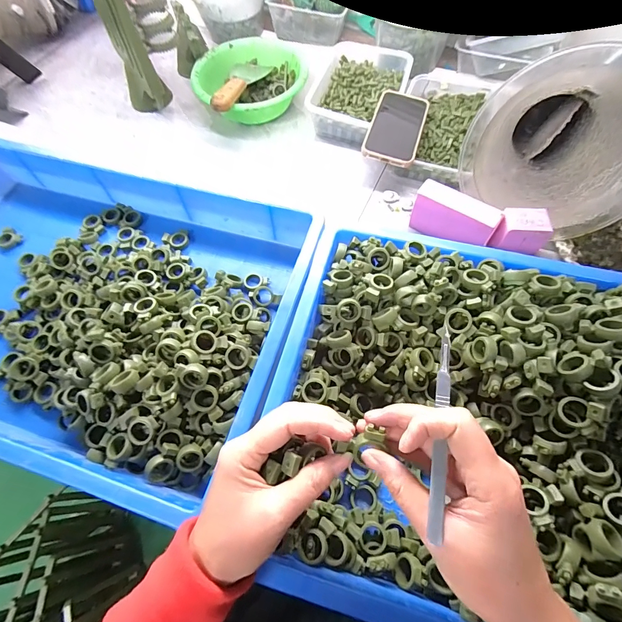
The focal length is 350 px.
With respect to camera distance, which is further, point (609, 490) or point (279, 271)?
point (279, 271)

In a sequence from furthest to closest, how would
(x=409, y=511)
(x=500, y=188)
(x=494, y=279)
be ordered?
(x=500, y=188) > (x=494, y=279) > (x=409, y=511)

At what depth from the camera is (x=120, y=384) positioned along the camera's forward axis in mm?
352

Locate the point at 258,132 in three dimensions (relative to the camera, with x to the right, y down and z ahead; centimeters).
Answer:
(-9.5, -32.5, 63.4)

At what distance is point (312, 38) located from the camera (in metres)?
0.746

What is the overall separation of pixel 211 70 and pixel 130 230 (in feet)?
1.137

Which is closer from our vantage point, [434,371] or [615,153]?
[434,371]

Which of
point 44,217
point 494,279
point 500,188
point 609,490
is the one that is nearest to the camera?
point 609,490

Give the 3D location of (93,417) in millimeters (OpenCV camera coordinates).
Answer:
(-233, 115, 375)

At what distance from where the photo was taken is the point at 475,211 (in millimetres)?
454

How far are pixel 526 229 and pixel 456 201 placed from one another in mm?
92

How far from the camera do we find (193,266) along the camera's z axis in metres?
0.493

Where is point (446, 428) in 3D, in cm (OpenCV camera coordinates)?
(8.3, 7.3, 21.6)

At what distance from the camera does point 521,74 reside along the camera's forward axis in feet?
1.289

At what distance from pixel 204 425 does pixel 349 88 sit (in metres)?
0.607

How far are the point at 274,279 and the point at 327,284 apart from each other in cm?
11.7

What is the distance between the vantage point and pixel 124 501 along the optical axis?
0.306m

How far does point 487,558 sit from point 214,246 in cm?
46.8

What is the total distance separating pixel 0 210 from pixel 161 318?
39.5 cm

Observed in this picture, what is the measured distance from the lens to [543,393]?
321 millimetres

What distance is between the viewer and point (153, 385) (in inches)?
14.25

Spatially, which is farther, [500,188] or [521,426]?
[500,188]

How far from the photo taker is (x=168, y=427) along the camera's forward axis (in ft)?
1.191
